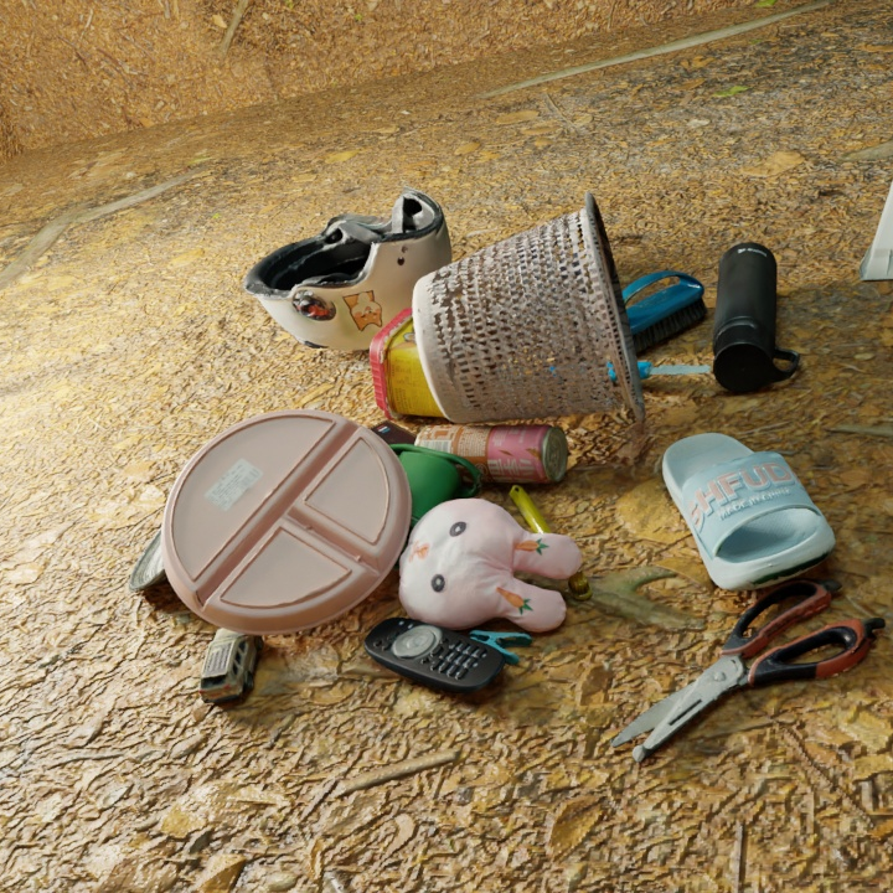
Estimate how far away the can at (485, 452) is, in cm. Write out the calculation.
Edge pixels: (414, 444), (567, 444)
True size parallel to the image plane ~ 15.1 cm
Size in the image = 567 - 414 = 153 px
Focal length ~ 1140 px
Depth = focal length * true size / size in the image = 1140 * 15.1 / 153 = 112.5 cm
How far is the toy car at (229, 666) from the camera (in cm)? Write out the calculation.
Edge pixels: (237, 632), (220, 704)
True size parallel to the image plane ~ 6.2 cm
Size in the image = sqrt((237 - 220)**2 + (704 - 632)**2) = 74 px
Depth = focal length * true size / size in the image = 1140 * 6.2 / 74 = 95.5 cm
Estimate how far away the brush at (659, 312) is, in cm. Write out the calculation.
Edge pixels: (628, 323), (702, 284)
True size parallel to the image plane ~ 9.6 cm
Size in the image = sqrt((702 - 628)**2 + (323 - 284)**2) = 84 px
Depth = focal length * true size / size in the image = 1140 * 9.6 / 84 = 130.3 cm
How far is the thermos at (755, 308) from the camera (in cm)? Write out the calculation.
Edge pixels: (754, 242), (753, 392)
True size parallel to the image plane ~ 16.3 cm
Size in the image = sqrt((754 - 753)**2 + (392 - 242)**2) = 150 px
Depth = focal length * true size / size in the image = 1140 * 16.3 / 150 = 123.9 cm
